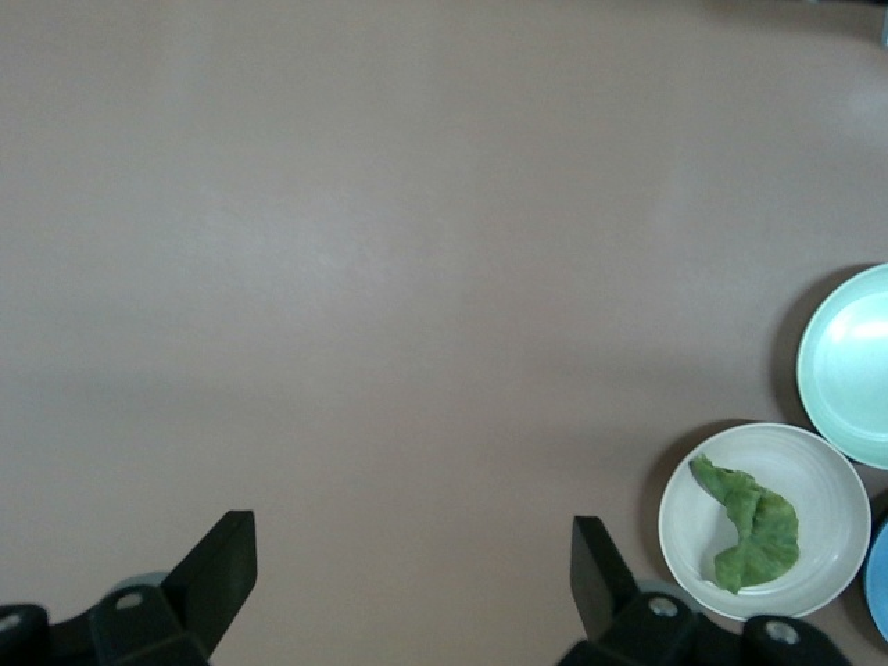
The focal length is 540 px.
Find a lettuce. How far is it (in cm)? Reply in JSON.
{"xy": [756, 526], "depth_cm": 52.7}
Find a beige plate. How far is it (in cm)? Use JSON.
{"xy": [819, 464], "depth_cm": 51.9}
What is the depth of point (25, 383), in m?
0.58
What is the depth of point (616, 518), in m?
0.55
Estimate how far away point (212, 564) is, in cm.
12.3
